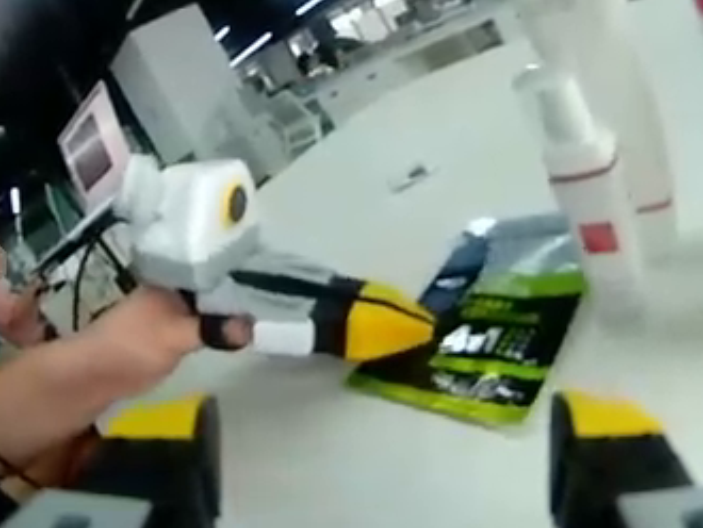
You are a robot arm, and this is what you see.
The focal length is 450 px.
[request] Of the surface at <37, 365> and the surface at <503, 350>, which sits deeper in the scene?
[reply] the surface at <37, 365>
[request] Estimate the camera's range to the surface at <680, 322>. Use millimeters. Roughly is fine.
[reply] 160 millimeters
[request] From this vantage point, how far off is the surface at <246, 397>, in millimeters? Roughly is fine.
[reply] 314 millimeters
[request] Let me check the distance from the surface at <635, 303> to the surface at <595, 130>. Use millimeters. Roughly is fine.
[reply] 82 millimeters
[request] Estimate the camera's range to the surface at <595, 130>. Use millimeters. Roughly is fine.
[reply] 140 millimeters
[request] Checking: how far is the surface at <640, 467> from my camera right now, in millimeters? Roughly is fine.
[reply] 59 millimeters
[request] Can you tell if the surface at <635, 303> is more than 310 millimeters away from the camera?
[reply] no
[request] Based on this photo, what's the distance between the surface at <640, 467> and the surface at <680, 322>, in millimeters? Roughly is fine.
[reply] 140 millimeters
